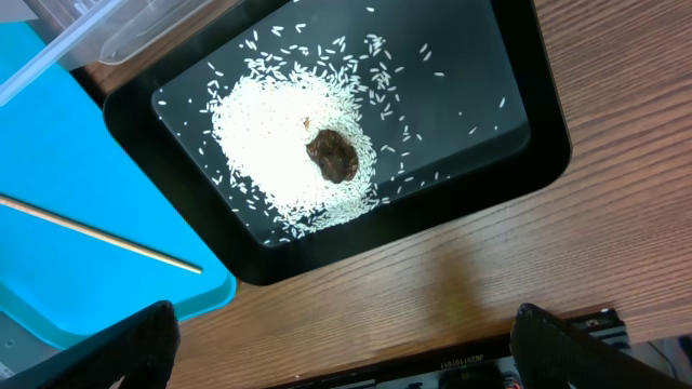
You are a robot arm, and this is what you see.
<question>How far does the arm still need to advance before the fingertips are even with the black tray at x=503, y=162? A rough figure will do.</question>
<answer>roughly 18 cm</answer>
<question>Tell me whether the black tray at x=503, y=162 sits left of the fingers.</question>
<answer>no</answer>
